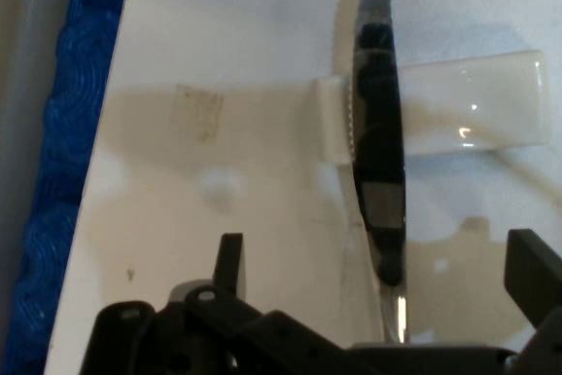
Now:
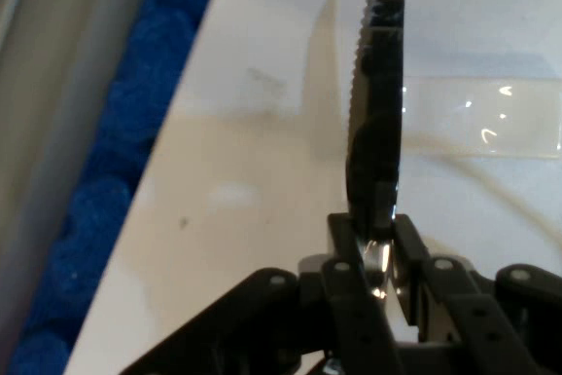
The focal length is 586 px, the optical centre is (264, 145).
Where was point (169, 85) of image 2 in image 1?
hidden
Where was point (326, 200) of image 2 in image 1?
[289, 223]
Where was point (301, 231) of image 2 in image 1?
[267, 262]
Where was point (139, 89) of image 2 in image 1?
[78, 104]
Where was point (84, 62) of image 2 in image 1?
[12, 84]
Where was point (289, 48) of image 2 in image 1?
[220, 54]
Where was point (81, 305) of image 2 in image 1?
hidden
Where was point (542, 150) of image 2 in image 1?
[526, 137]
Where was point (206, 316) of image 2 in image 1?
on the gripper
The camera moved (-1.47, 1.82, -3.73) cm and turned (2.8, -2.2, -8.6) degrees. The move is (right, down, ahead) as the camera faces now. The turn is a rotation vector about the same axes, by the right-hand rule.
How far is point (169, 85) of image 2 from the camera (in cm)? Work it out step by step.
Same point in image 1: hidden, so can't triangulate
Estimated depth ≈ 48.2 cm
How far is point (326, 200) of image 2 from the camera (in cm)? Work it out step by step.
Same point in image 1: (289, 223)
Lens distortion: small
With the camera's turn undone = (289, 223) rotated by (-2.8, 2.2, 8.6) degrees = (298, 257)
Disparity in y = 257 - 200 = 57 px
Pixels from centre = 257 - 145 = 112 px
Depth = (focal length · move down - pixels from centre · move ahead) / disparity = (586 · 1.82 - 112 · (-3.73)) / 57 = (1066.52 - (-417.76)) / 57 = 1484.28 / 57 = 26.0 cm
